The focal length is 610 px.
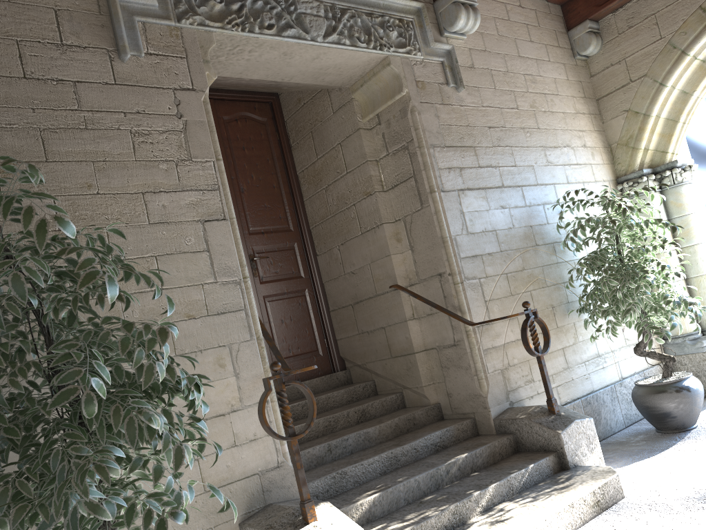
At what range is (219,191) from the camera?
8.85 ft

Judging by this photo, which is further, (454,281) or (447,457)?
(454,281)

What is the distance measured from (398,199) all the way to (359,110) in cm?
62

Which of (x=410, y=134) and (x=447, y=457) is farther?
(x=410, y=134)

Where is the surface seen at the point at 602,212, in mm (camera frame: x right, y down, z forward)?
(1841, -600, 4512)

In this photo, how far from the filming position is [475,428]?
349cm

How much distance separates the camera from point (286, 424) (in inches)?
91.1

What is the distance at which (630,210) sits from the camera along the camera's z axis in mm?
3584

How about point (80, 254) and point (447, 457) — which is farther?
point (447, 457)

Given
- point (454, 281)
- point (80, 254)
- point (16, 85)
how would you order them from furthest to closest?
point (454, 281) → point (16, 85) → point (80, 254)

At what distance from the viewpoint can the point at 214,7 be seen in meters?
2.85

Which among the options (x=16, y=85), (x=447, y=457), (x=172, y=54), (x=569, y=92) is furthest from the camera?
(x=569, y=92)

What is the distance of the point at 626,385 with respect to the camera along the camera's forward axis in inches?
165

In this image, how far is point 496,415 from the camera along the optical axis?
135 inches

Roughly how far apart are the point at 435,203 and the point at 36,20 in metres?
2.12

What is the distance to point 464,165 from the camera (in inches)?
146

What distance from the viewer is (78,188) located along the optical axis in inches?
92.4

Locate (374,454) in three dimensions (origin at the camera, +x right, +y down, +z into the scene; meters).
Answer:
(0.11, 0.81, 3.09)

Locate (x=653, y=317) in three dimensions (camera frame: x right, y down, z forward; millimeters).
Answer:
(1924, 151, 3913)

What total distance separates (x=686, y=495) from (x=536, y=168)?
2278mm

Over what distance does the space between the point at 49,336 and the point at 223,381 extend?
965 mm

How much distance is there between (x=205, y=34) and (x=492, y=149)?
6.32 feet

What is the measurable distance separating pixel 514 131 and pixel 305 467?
2563 mm
